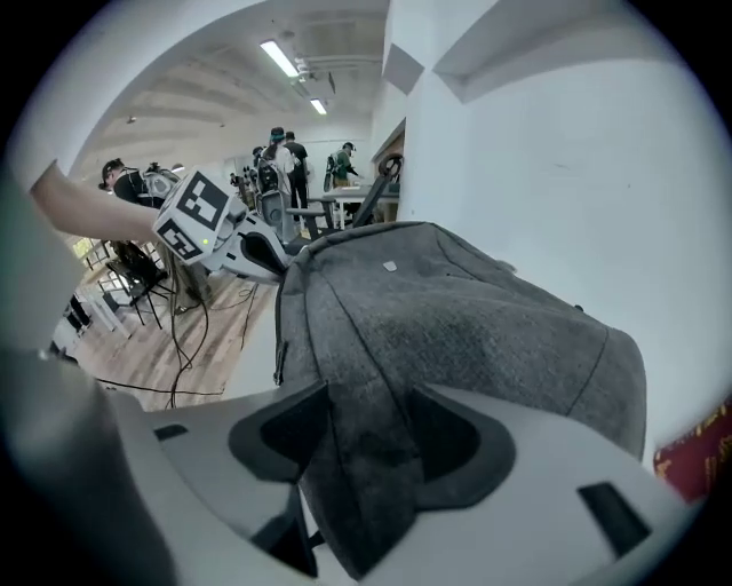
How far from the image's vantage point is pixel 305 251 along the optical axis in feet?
0.67

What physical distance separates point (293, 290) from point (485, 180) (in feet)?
2.46

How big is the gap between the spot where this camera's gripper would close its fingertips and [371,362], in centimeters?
1.4

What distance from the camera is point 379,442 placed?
8.6cm

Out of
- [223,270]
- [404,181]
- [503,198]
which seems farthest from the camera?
[404,181]

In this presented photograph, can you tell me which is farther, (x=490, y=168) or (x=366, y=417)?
(x=490, y=168)

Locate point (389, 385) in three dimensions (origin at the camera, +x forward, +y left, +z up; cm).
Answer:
(10.0, -1.3, -5.5)

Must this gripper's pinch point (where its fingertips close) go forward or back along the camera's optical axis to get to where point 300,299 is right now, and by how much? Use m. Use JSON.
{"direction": "forward", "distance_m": 0.045}

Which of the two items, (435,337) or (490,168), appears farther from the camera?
(490,168)

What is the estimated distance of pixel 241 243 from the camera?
0.20m

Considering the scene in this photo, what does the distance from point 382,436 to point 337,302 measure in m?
0.10

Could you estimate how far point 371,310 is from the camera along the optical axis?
5.03 inches

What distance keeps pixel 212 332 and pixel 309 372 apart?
178.4 cm

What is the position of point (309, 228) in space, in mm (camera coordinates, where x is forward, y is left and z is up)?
(1015, 369, 432)

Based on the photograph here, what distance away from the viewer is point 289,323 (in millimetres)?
134

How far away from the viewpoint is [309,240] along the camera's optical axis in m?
1.24

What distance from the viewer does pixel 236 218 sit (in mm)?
176

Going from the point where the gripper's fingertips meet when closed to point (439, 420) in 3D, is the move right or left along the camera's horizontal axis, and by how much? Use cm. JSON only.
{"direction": "right", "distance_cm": 3.9}

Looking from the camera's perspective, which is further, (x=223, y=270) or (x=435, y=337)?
(x=223, y=270)

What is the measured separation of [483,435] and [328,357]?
97 millimetres

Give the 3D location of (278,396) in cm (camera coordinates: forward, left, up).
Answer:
(6.6, 4.0, -4.5)

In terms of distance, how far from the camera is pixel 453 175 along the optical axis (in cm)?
69.2

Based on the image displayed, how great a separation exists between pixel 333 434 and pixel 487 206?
75.0cm

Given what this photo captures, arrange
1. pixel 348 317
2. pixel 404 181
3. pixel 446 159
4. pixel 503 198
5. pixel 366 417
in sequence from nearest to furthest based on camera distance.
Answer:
pixel 366 417, pixel 348 317, pixel 503 198, pixel 446 159, pixel 404 181

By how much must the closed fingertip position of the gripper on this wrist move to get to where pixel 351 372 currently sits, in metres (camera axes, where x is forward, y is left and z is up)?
(0.000, 0.004, 0.004)

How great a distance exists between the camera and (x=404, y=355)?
0.352 feet

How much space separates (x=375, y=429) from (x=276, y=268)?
0.827 feet
